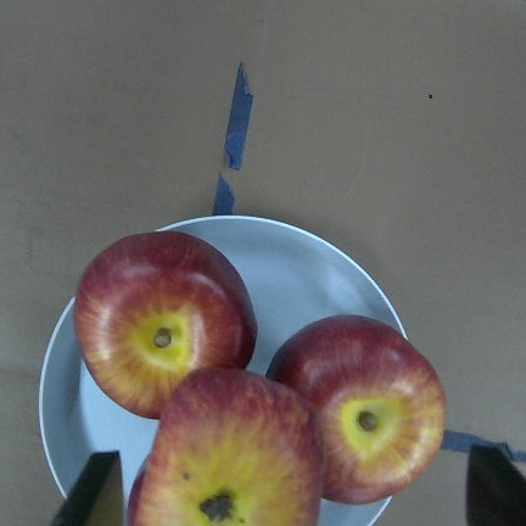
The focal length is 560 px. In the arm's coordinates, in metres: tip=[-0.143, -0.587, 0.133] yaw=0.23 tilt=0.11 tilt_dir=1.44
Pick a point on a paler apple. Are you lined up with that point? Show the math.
Paler apple: at (229, 480)
Spot straight below the gripper: (290, 457)
Offset right in the image ~ -0.018 m
Offset up in the image ~ -0.005 m
Image right, in the arm's axes = (cos(yaw), sin(yaw)) = (cos(0.23), sin(0.23)) = (0.974, 0.228)
Image up, in the arm's axes = (-sin(yaw), cos(yaw)) = (-0.228, 0.974)
Move = offset right * image right + offset up * image up = -0.018 * (0.974, 0.228) + (-0.005) * (-0.228, 0.974) = (-0.016, -0.009) m
Goal = tip + move = (-0.143, -0.587) + (-0.016, -0.009) = (-0.159, -0.596) m
Distance to move = sqrt((-0.016)**2 + (-0.009)**2) = 0.018 m
Lined up (within 0.02 m)? 0.018 < 0.02, so yes
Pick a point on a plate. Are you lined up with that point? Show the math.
Plate: at (302, 279)
Spot straight below the gripper: (290, 457)
Offset right in the image ~ 0.019 m
Offset up in the image ~ 0.050 m
Image right, in the arm's axes = (cos(yaw), sin(yaw)) = (cos(0.23), sin(0.23)) = (0.974, 0.228)
Image up, in the arm's axes = (-sin(yaw), cos(yaw)) = (-0.228, 0.974)
Move = offset right * image right + offset up * image up = 0.019 * (0.974, 0.228) + 0.050 * (-0.228, 0.974) = (0.007, 0.053) m
Goal = tip + move = (-0.143, -0.587) + (0.007, 0.053) = (-0.136, -0.534) m
Distance to move = sqrt(0.007**2 + 0.053**2) = 0.053 m
Lined up (within 0.02 m)? 0.053 >= 0.02, so no
